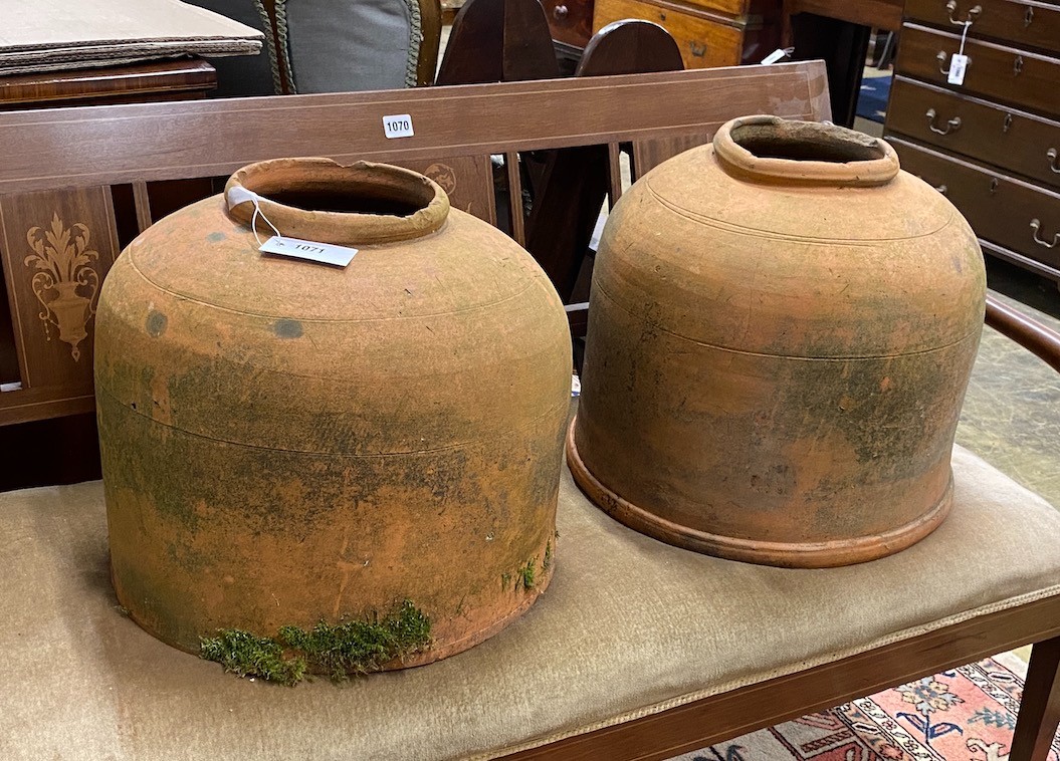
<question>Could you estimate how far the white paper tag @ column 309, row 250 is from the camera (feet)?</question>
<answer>Approximately 4.5 feet.</answer>
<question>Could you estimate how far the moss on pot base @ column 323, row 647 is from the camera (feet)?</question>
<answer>Approximately 4.7 feet.</answer>
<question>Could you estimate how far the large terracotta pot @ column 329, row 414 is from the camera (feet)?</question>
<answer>Approximately 4.4 feet.</answer>
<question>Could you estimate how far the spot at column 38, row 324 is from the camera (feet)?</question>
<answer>Approximately 5.4 feet.</answer>
